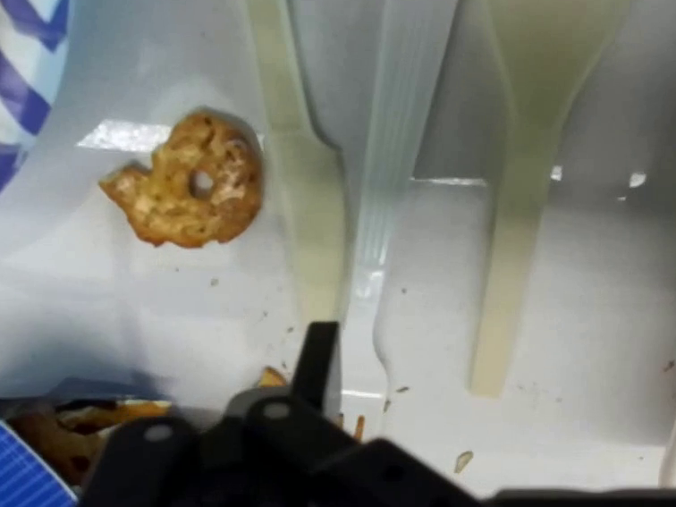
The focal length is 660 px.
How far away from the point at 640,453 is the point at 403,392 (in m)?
0.087

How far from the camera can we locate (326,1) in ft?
0.525

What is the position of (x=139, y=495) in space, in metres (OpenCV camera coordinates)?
(-0.028, 0.034, 0.093)

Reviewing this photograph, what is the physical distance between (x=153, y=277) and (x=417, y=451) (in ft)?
0.340

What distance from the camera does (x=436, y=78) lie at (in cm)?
16.6

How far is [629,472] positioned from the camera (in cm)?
22.0

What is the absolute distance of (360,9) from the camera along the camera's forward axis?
0.160m

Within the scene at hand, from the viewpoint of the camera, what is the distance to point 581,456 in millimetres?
218

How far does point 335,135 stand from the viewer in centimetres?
17.4

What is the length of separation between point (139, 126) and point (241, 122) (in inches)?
1.04

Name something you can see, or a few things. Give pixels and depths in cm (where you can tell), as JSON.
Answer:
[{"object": "pale knife", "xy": [309, 190], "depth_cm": 18.0}, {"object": "clear fork", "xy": [394, 135]}]

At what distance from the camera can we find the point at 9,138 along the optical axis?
0.141 m

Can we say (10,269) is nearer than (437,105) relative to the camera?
No

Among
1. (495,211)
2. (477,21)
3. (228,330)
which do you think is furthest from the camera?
(228,330)

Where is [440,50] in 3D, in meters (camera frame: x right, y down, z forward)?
(0.026, -0.050, 0.163)

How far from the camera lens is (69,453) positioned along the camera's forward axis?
20.5 cm

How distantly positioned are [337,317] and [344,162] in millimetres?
48

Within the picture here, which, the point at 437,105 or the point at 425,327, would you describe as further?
the point at 425,327
